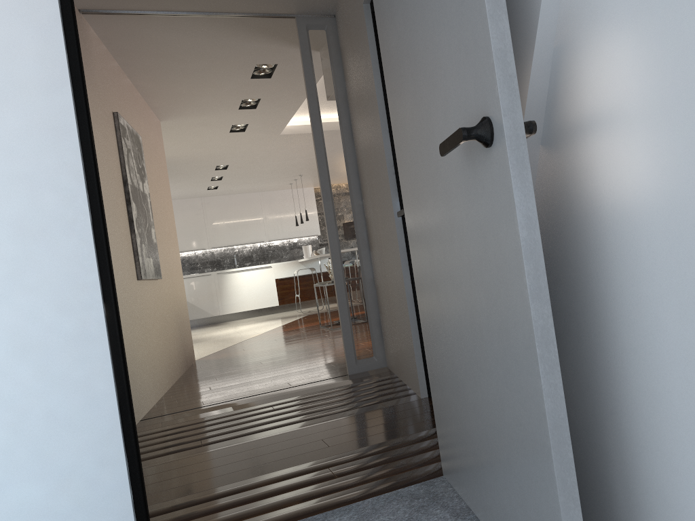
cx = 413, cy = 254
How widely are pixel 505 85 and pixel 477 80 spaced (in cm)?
11

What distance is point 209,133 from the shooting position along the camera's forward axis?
6972mm

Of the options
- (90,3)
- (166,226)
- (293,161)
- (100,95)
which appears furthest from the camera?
(293,161)

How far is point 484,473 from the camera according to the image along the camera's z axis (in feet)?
5.01

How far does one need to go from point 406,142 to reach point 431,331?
0.59 meters

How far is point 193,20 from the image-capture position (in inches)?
155

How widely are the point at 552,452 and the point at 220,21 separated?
385 cm

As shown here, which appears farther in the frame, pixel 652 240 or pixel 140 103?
pixel 140 103

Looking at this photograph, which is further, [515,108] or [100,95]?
[100,95]

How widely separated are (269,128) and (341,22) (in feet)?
11.2

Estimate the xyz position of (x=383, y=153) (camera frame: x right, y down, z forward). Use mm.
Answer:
(-160, -539, 3185)

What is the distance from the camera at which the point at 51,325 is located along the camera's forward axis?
5.09 feet

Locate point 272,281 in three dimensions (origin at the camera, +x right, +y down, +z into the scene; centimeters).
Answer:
(-281, 54, 1191)

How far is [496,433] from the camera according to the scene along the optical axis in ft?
4.54

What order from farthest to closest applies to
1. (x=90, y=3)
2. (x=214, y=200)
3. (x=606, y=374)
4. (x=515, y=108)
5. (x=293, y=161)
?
(x=214, y=200)
(x=293, y=161)
(x=90, y=3)
(x=606, y=374)
(x=515, y=108)

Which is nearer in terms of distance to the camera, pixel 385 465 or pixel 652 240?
pixel 652 240

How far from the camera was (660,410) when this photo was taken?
1042 millimetres

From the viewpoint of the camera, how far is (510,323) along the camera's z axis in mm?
1194

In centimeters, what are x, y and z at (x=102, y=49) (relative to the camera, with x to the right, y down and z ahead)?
(-211, -140, 407)

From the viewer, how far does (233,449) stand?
2690mm

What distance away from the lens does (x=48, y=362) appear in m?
1.54

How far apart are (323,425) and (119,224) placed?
200 cm

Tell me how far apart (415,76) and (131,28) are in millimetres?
3131
